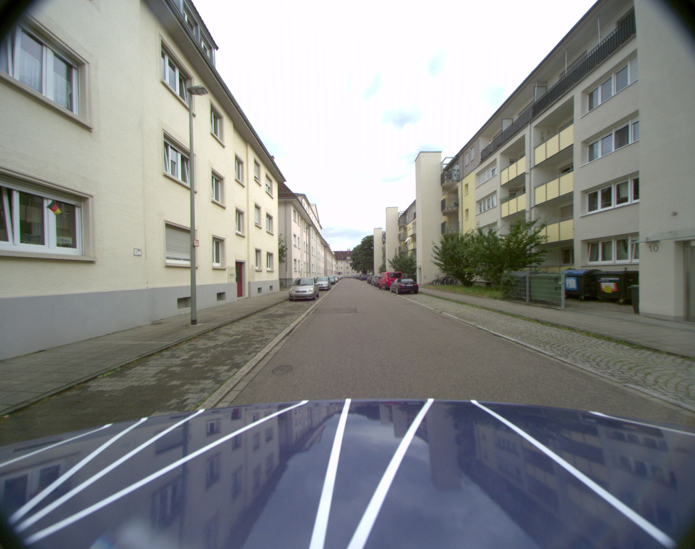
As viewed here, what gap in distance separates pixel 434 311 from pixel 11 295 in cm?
1226

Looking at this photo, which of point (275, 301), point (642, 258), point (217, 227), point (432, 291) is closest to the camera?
point (642, 258)

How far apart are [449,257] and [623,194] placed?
10323mm

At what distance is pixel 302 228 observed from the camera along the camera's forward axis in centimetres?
3570

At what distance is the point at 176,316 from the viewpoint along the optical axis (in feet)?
28.5

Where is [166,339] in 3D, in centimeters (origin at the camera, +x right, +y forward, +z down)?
(-463, 621, 159)

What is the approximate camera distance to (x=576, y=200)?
13967 mm

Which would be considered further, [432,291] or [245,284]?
[432,291]

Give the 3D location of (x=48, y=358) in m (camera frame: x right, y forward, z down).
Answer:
(-5.83, 4.74, 1.58)

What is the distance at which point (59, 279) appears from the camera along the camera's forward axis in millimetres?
5065

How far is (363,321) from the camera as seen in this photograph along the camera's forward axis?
28.6 feet

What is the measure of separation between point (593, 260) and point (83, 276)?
21.3m

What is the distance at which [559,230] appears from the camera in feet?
49.9

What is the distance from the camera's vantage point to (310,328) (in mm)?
7724

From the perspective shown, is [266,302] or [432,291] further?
[432,291]

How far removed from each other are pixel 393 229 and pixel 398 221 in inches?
78.6

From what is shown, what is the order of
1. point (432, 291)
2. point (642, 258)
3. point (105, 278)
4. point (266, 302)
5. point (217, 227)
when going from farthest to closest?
point (432, 291), point (266, 302), point (217, 227), point (642, 258), point (105, 278)

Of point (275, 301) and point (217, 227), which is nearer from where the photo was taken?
point (217, 227)

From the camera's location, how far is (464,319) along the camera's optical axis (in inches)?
372

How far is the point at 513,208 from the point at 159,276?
75.3 feet

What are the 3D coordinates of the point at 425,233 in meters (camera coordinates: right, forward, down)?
(9.30, 29.56, -5.28)

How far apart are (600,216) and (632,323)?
812 centimetres

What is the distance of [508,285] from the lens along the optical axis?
12184 mm
